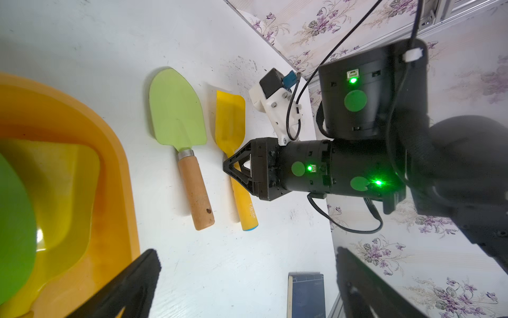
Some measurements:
> Which side of the blue book, left or right in the camera view, faces away from the green blade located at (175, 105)?
right
> Sweeping your eyes across this photo in one direction, from which side, right or left, should you start so that the blue book is seen before the green blade?
right
